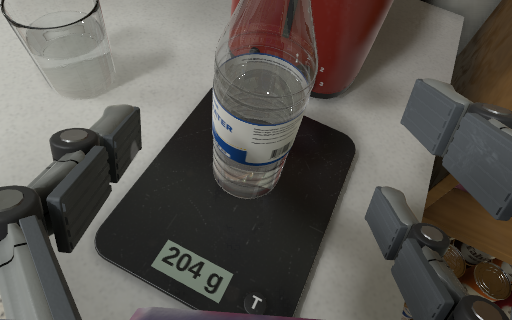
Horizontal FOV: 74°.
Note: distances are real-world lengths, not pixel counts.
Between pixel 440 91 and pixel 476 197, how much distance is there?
4.4 cm

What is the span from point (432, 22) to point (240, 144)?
45.3 cm

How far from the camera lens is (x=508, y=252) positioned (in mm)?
471

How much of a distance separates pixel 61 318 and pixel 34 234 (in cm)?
2.5

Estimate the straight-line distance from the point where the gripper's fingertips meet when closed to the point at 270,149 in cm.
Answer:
8.7

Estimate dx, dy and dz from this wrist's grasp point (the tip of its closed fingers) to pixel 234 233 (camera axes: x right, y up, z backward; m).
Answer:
(-0.023, -0.066, -0.139)

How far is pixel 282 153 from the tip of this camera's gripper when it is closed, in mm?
103

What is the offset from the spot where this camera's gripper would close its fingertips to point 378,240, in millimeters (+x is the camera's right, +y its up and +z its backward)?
(52, -42, -10)

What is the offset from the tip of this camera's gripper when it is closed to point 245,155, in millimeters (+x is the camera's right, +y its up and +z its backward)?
(-13, -1, -92)

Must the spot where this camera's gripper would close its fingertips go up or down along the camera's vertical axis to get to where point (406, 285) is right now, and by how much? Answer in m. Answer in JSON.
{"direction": "down", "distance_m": 0.053}

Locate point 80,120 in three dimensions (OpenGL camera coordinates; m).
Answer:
(-0.181, 0.041, -0.349)

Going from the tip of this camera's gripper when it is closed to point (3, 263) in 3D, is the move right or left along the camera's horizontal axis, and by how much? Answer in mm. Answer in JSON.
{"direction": "left", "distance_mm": 61}

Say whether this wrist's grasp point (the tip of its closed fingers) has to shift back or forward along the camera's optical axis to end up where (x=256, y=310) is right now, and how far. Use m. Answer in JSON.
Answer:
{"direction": "forward", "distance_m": 0.106}

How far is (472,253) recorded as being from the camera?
0.77 meters

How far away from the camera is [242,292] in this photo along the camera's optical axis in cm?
26.1

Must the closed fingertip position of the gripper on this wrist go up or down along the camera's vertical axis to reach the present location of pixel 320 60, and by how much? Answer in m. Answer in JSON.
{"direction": "up", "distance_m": 0.099}

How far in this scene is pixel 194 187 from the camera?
0.30 m

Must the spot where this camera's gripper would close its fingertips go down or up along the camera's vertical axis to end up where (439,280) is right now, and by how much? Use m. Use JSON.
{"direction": "down", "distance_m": 0.046}

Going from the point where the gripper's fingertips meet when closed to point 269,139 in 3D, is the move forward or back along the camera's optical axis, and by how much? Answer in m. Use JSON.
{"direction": "forward", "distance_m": 0.076}

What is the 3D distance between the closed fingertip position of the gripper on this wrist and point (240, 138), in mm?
80
